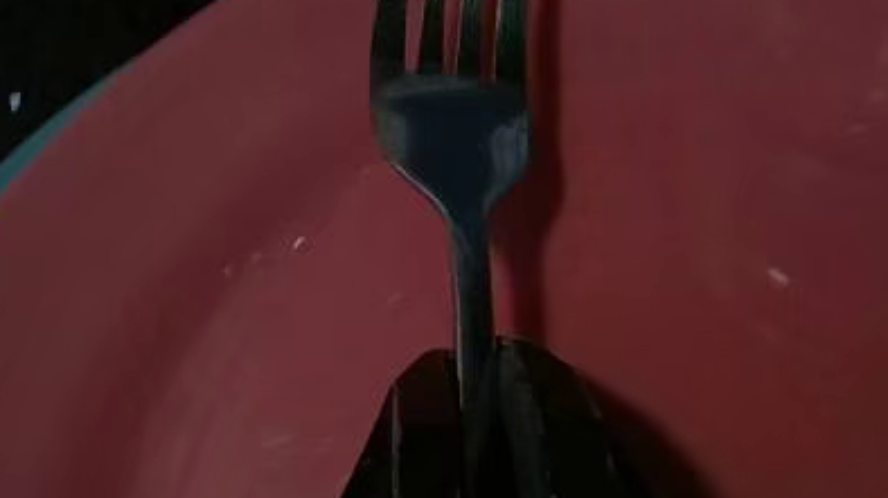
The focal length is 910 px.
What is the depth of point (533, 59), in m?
0.135
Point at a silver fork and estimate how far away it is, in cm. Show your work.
Position in the image: (454, 125)
Edges: (375, 123), (528, 121)
Size in pixels = sqrt((528 - 375)^2 + (123 - 121)^2) = 153 px
Physical size ≈ 2.0 cm
Depth = focal length * physical size / size in pixels = 910 * 2.0 / 153 = 11.9 cm
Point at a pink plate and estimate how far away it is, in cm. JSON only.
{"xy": [819, 210], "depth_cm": 12.2}
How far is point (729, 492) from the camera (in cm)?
10.5
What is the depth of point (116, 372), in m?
0.124
